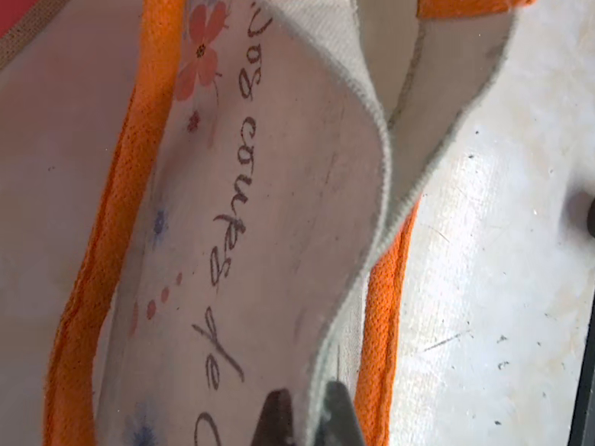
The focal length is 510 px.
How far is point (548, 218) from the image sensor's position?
358 mm

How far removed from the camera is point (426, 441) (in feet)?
1.082

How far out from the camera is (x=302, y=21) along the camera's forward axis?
0.102 meters

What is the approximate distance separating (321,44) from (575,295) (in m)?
0.323

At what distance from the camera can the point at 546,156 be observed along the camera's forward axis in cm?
36.3

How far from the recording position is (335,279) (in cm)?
9.6

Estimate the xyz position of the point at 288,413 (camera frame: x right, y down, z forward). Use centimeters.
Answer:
(-0.2, 2.9, 9.2)

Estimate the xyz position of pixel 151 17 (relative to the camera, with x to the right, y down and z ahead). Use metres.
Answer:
(-0.044, -0.058, 0.146)

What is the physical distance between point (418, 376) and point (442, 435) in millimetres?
34

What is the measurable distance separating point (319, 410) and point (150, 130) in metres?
0.106

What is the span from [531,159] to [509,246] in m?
0.061

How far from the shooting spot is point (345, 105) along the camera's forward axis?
100mm

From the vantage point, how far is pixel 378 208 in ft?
0.299

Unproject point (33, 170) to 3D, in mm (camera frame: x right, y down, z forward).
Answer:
(-157, -31, 305)

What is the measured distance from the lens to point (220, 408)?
127 millimetres

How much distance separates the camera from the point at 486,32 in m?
0.109
